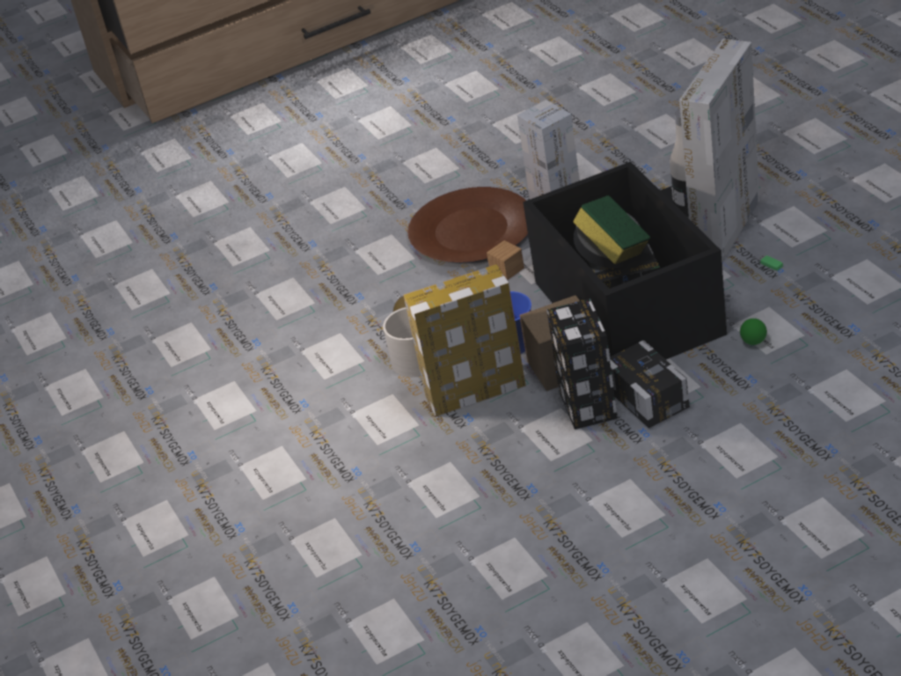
point-to-point distance pixel column 671, row 210–the sponge at column 611, row 230 = 10 centimeters.
camera-to-cube at column 507, row 259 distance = 298 centimeters.
camera depth of the box at column 721, row 143 = 283 centimeters.
pixel column 671, row 210 camera range = 279 centimeters.
the plug at column 770, row 262 z-depth = 291 centimeters.
the sponge at column 611, row 230 observed depth = 278 centimeters.
the plug at column 770, row 262 ↔ the cube at column 507, row 259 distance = 44 centimeters.
front-most of pixel column 857, row 672, pixel column 614, row 349 = Pixel column 857, row 672.
